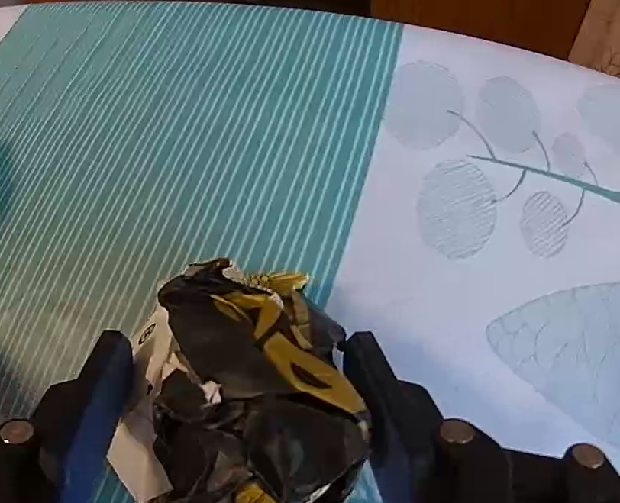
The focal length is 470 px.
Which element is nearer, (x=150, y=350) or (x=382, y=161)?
(x=150, y=350)

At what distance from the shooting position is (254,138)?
0.581 ft

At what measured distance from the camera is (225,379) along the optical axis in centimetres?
9.4

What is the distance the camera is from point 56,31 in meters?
0.22

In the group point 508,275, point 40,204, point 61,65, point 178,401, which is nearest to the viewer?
point 178,401

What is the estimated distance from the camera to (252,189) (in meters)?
0.17

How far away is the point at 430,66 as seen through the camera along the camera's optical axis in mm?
184

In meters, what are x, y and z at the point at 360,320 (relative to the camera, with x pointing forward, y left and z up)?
(0.148, -0.016, -0.022)

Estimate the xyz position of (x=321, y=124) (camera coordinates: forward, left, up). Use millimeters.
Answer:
(177, -5, 49)

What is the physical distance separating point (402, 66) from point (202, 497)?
0.569 ft

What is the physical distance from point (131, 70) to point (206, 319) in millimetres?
150

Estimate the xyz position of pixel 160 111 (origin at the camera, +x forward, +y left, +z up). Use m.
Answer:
(0.187, 0.063, 0.060)

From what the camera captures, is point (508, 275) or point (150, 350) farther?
point (508, 275)

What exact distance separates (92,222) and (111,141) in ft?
0.13

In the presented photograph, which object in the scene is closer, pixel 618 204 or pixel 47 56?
pixel 618 204

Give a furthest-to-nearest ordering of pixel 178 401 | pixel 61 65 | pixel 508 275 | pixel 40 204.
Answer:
pixel 61 65 → pixel 40 204 → pixel 508 275 → pixel 178 401

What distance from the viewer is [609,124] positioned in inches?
6.63

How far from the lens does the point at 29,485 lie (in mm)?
64

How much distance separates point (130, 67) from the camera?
200mm

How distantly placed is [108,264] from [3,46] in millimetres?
181

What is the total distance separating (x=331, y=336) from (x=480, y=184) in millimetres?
86

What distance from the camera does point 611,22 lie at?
1.492 feet

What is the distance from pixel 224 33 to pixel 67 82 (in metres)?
0.08
